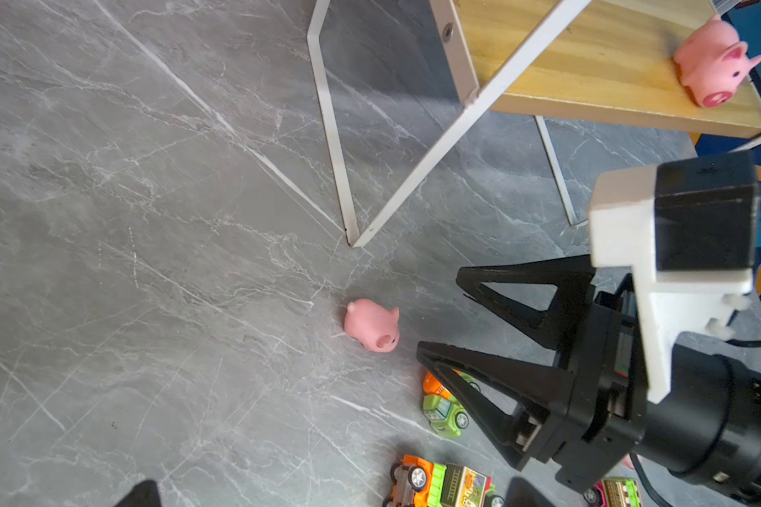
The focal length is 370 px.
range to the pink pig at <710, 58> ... 23 centimeters.
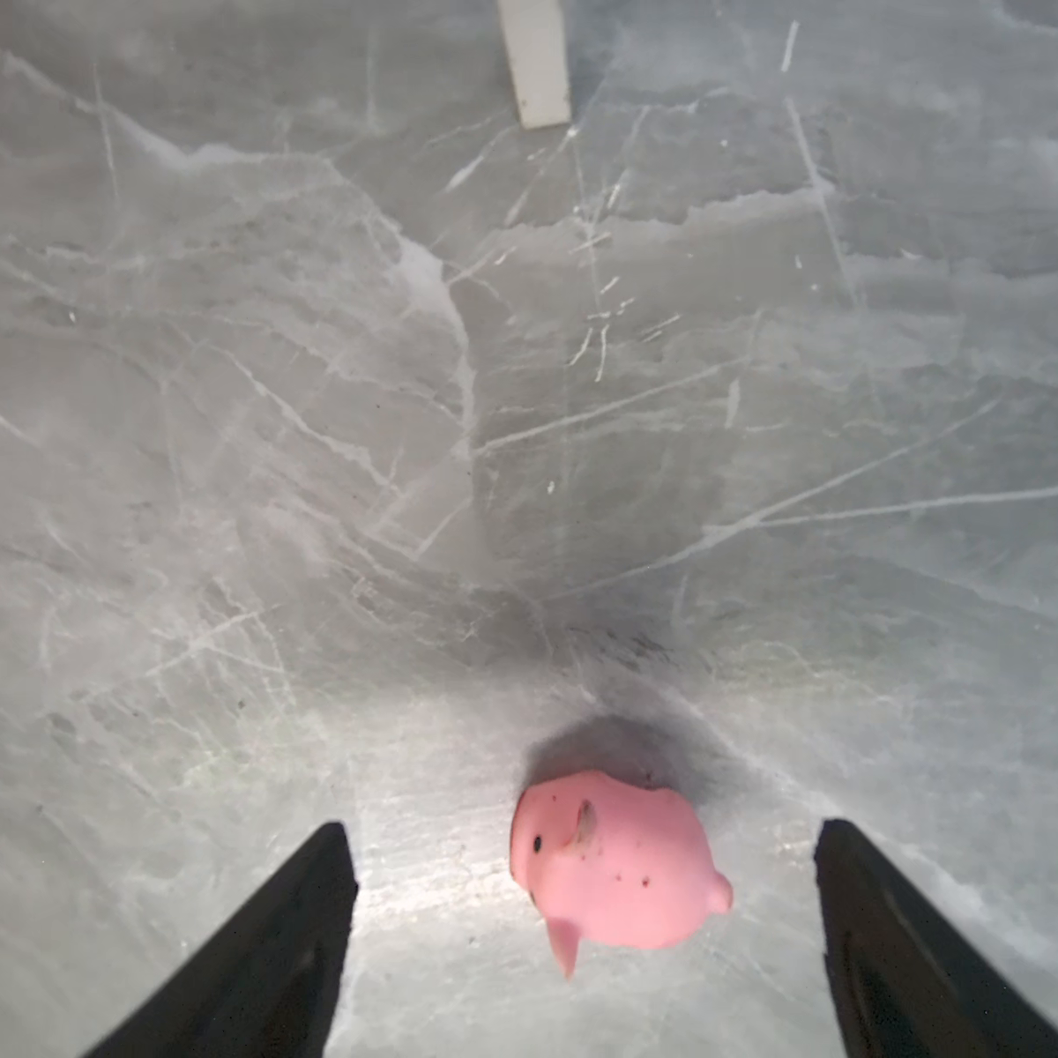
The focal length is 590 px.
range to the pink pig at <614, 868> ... 12 centimeters.
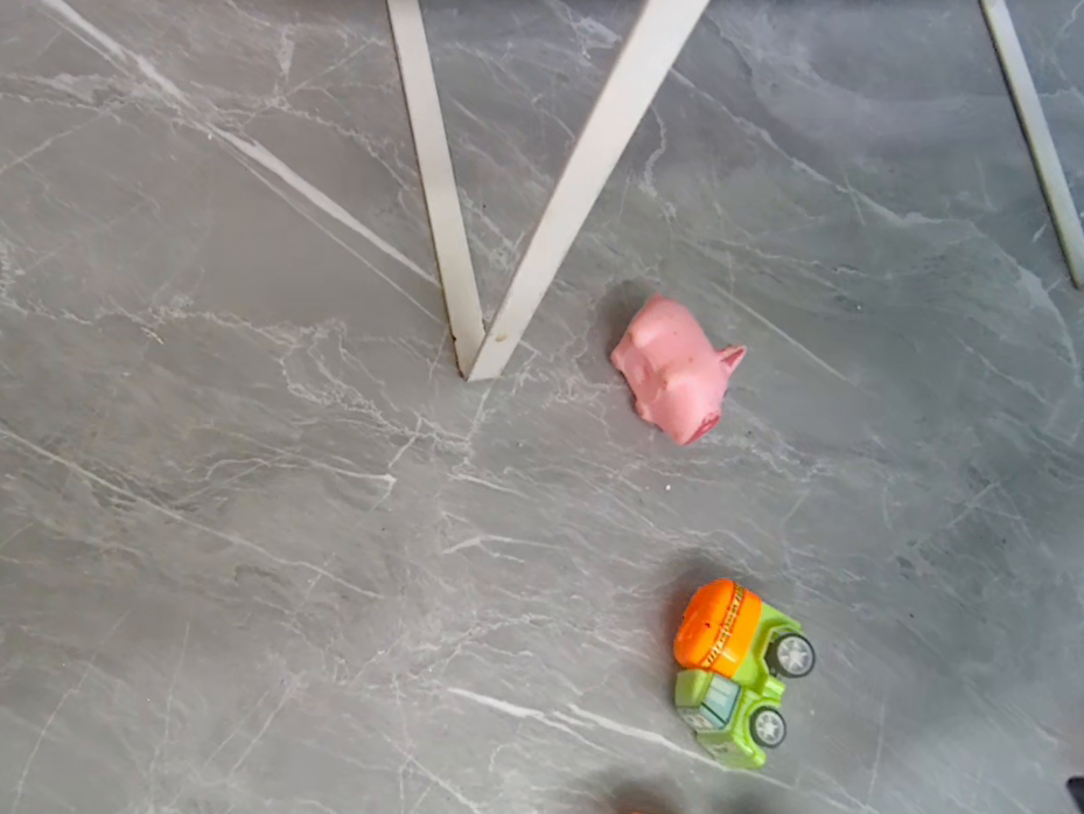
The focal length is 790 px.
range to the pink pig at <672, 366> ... 26 centimeters.
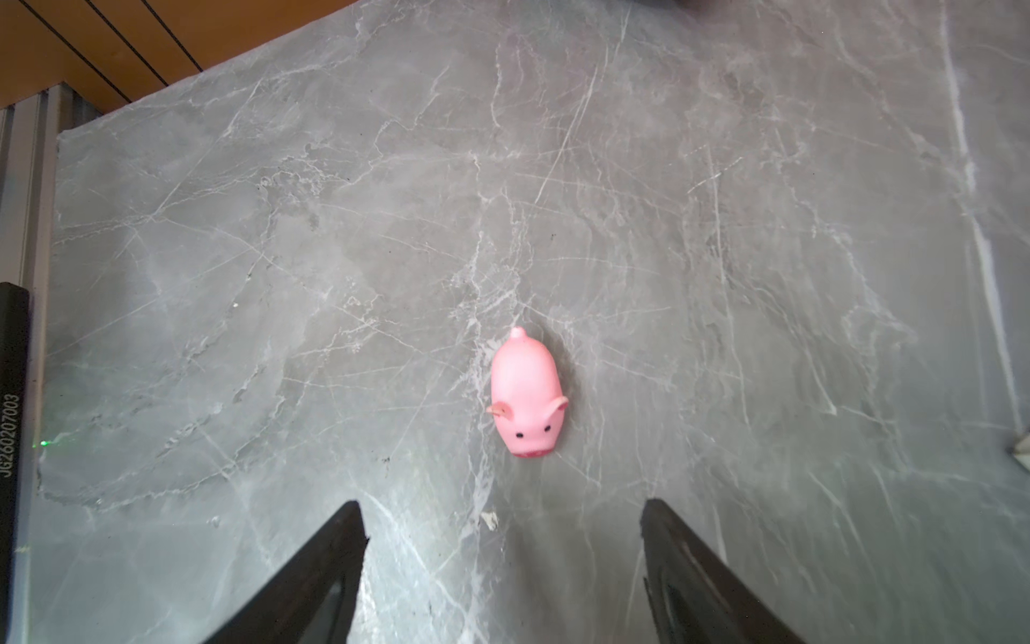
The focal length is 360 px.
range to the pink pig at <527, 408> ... 14 centimeters.
